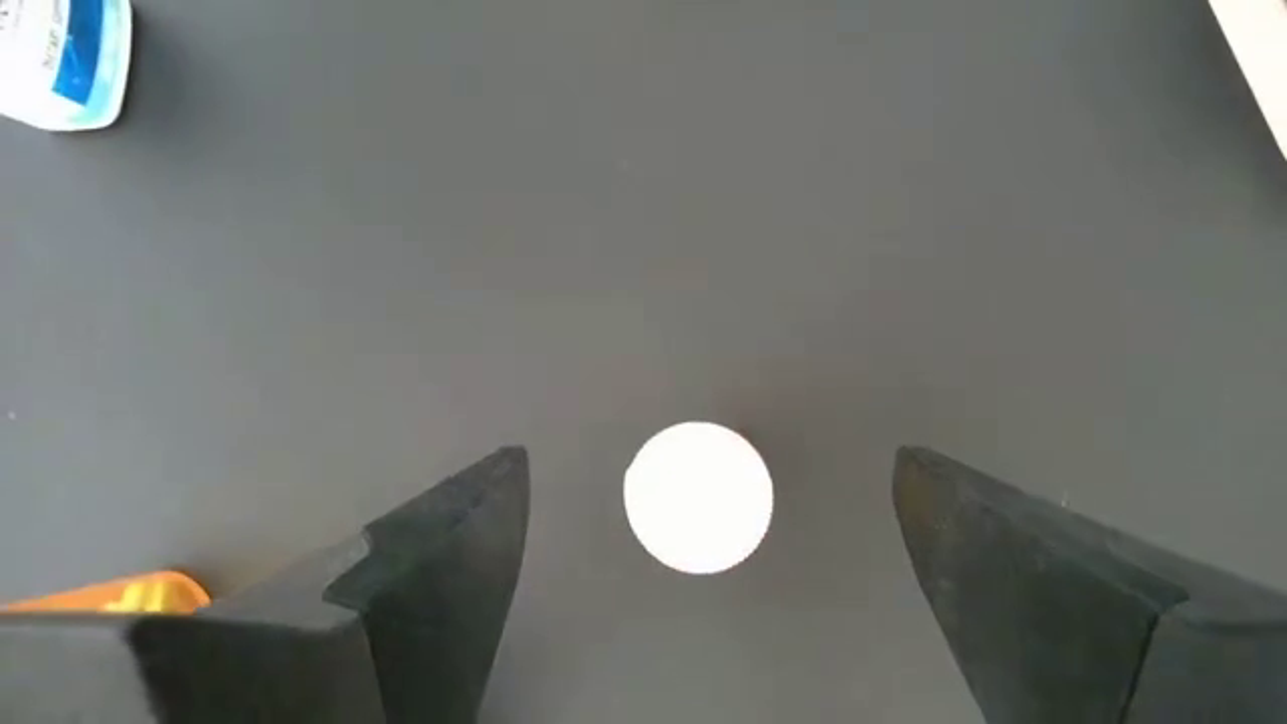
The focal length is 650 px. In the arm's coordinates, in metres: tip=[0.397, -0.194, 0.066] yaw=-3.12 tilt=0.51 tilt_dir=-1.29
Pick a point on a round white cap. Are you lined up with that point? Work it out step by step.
Round white cap: pixel (700, 499)
Where the gripper would land: (712, 481)
Error right in the picture ~ -0.002 m
Error up in the picture ~ -0.003 m
Picture right, in the arm's axes = (cos(yaw), sin(yaw)) = (cos(-3.12), sin(-3.12)) = (-1.000, -0.022)
Picture up, in the arm's axes = (-sin(yaw), cos(yaw)) = (0.022, -1.000)
Move = error right * picture right + error up * picture up = -0.002 * (-1.000, -0.022) + (-0.003) * (0.022, -1.000) = (0.002, 0.003) m
Goal = tip + move = (0.397, -0.194) + (0.002, 0.003) = (0.399, -0.191) m
Length of the move = sqrt(0.002**2 + 0.003**2) = 0.004 m
Lined up (within 0.02 m)? 0.004 < 0.02, so yes
